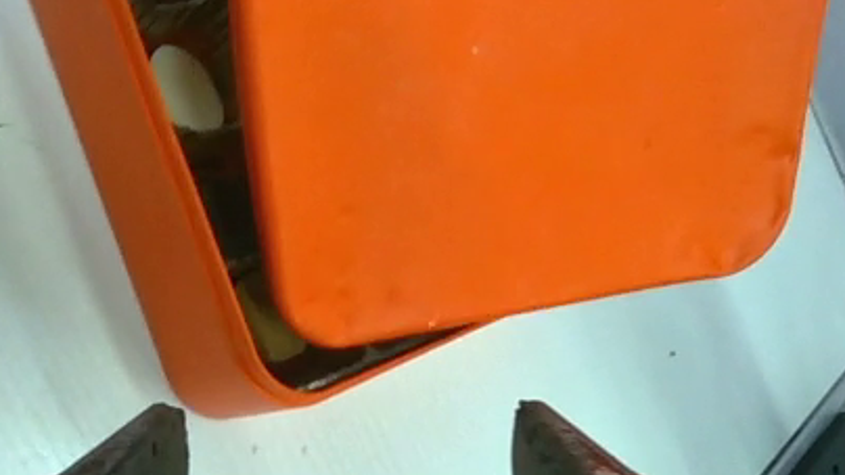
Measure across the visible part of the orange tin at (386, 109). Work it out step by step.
Real span ~ 23.8 cm
Opposite edges: (72, 109), (804, 109)
Span in pixels = 804 - 72 = 732 px
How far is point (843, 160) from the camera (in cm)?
69.0
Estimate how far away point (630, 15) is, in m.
0.26
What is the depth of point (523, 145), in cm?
27.3
